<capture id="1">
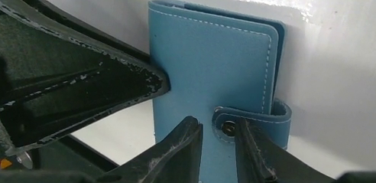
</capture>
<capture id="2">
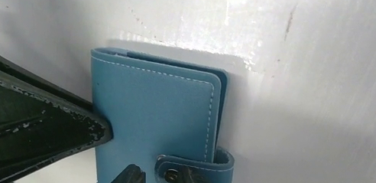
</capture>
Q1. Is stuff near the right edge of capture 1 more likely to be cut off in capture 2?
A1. no

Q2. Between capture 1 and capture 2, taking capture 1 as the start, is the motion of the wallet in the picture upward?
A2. no

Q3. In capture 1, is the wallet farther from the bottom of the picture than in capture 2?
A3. yes

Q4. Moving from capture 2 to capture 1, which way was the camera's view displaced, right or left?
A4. left

